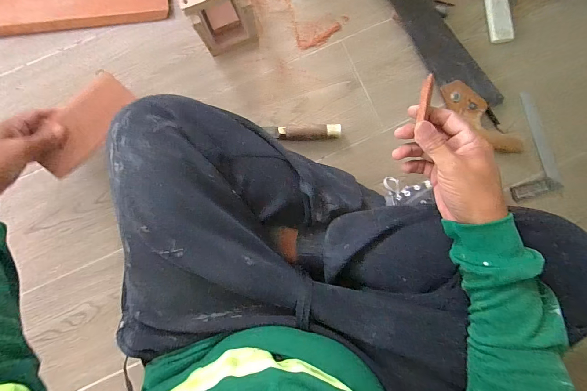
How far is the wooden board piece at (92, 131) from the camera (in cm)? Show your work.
Edges: (41, 166), (123, 85)
Physical size ≈ 19.2 cm
Apparent size = √((123 - 41)² + (166 - 85)²) = 115 px
Focal length ≈ 290 px
Depth = focal length · physical size / apparent size = 290 · 19.2 / 115 = 48.4 cm
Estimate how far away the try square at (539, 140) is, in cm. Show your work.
Edges: (520, 93), (549, 193)
Physical size ≈ 20.8 cm
Apparent size = √((549 - 520)² + (193 - 93)²) = 104 px
Depth = focal length · physical size / apparent size = 290 · 20.8 / 104 = 58.0 cm
